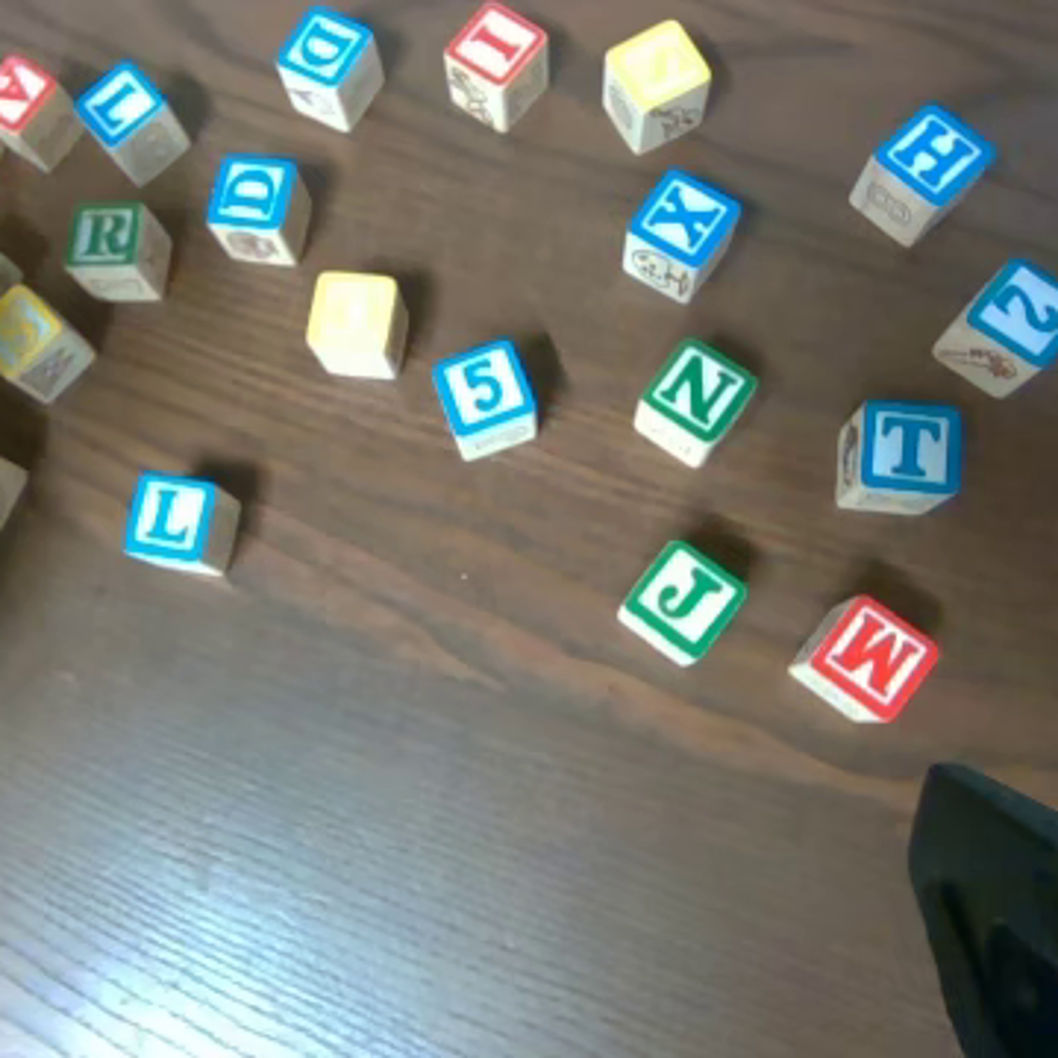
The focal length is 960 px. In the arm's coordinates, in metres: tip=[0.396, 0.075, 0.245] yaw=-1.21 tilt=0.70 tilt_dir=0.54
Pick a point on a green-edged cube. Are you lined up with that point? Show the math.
Green-edged cube: pixel (686, 601)
Where the gripper would land if lowered vertically: (516, 808)
Gap right in the image ≈ 0.058 m
Gap up in the image ≈ 0.067 m
Image right, in the arm's axes = (cos(yaw), sin(yaw)) = (cos(-1.21), sin(-1.21)) = (0.353, -0.936)
Image up, in the arm's axes = (-sin(yaw), cos(yaw)) = (0.936, 0.353)
Move = gap right × image right + gap up × image up = 0.058 × (0.353, -0.936) + 0.067 × (0.936, 0.353) = (0.083, -0.031) m
Target = tip + move = (0.396, 0.075) + (0.083, -0.031) = (0.479, 0.044) m
Length of the move = √(0.083² + (-0.031)²) = 0.089 m
Lined up (within 0.02 m)? 0.089 ≥ 0.02, so no
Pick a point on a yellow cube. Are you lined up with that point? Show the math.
Yellow cube: pixel (357, 312)
Where the gripper would land if lowered vertically: (516, 808)
Gap right in the image ≈ -0.054 m
Gap up in the image ≈ 0.176 m
Image right, in the arm's axes = (cos(yaw), sin(yaw)) = (cos(-1.21), sin(-1.21)) = (0.353, -0.936)
Image up, in the arm's axes = (-sin(yaw), cos(yaw)) = (0.936, 0.353)
Move = gap right × image right + gap up × image up = -0.054 × (0.353, -0.936) + 0.176 × (0.936, 0.353) = (0.146, 0.113) m
Target = tip + move = (0.396, 0.075) + (0.146, 0.113) = (0.542, 0.188) m
Length of the move = √(0.146² + 0.113²) = 0.185 m
Lined up (within 0.02 m)? 0.185 ≥ 0.02, so no
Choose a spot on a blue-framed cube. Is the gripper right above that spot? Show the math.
Blue-framed cube: pixel (686, 221)
Where the gripper would land if lowered vertically: (516, 808)
Gap right in the image ≈ 0.066 m
Gap up in the image ≈ 0.203 m
Image right, in the arm's axes = (cos(yaw), sin(yaw)) = (cos(-1.21), sin(-1.21)) = (0.353, -0.936)
Image up, in the arm's axes = (-sin(yaw), cos(yaw)) = (0.936, 0.353)
Move = gap right × image right + gap up × image up = 0.066 × (0.353, -0.936) + 0.203 × (0.936, 0.353) = (0.213, 0.010) m
Target = tip + move = (0.396, 0.075) + (0.213, 0.010) = (0.609, 0.085) m
Length of the move = √(0.213² + 0.010²) = 0.213 m
Lined up (within 0.02 m)? 0.213 ≥ 0.02, so no
